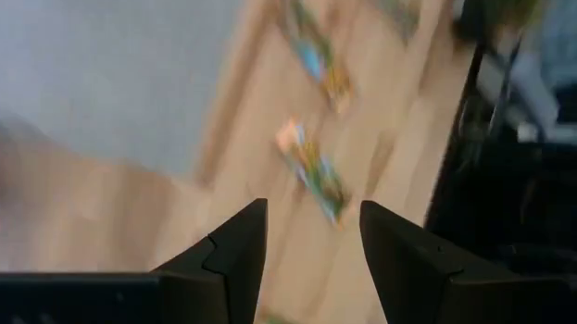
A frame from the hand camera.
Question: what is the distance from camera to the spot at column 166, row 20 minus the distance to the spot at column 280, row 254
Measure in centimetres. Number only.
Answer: -7.7

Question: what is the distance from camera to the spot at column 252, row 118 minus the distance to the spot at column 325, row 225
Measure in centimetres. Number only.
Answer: -5.7

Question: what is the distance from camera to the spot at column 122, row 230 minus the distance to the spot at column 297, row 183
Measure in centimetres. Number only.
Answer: -7.8

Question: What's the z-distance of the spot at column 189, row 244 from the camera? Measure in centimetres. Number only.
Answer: 29.4

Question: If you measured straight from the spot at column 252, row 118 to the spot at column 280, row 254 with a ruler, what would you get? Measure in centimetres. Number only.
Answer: 15.6

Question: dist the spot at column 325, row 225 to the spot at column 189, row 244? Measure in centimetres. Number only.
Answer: 16.1

